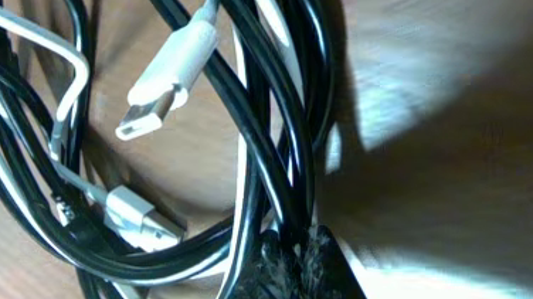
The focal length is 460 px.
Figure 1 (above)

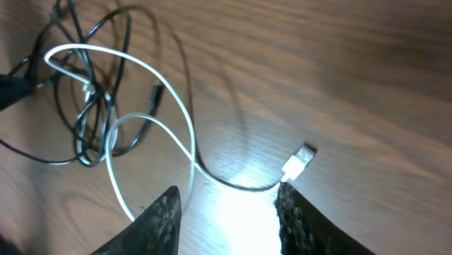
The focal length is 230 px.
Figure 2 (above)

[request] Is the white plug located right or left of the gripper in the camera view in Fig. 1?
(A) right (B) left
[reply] B
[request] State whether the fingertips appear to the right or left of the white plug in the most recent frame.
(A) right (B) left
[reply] B
